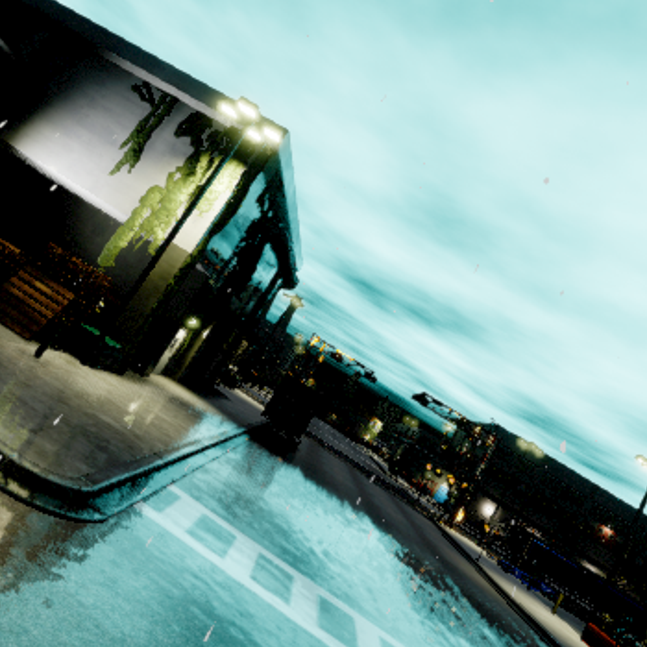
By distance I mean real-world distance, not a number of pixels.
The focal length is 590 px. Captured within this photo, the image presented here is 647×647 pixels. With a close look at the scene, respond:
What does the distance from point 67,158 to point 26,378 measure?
1214cm

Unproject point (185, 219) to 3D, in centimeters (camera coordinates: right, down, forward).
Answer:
(-461, -354, 1907)

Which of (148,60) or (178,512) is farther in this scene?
(148,60)

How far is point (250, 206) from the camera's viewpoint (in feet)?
86.1

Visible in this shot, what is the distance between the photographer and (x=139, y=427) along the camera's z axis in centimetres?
1531

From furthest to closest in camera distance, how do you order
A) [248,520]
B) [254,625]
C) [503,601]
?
[503,601] → [248,520] → [254,625]

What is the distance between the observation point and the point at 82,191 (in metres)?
22.9

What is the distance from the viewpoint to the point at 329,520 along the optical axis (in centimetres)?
2194

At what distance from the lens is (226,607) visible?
30.4 feet

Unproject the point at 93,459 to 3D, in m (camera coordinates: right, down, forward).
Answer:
(-4.10, 2.32, 10.67)

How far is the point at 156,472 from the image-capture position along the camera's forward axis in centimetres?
1328

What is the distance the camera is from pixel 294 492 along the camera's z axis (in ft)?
74.9

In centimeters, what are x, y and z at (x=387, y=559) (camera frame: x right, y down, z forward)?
(209, 789, 2177)

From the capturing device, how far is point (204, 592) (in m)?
9.22

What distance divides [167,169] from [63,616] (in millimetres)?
18092

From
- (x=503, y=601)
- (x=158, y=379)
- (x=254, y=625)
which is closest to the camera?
(x=254, y=625)

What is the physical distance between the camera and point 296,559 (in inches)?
561

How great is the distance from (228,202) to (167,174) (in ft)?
9.20

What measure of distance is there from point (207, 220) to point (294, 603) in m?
13.6

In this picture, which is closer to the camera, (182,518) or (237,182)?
(182,518)

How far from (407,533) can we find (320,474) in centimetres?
541

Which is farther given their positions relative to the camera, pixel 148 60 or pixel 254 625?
pixel 148 60

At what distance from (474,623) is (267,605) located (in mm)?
12587
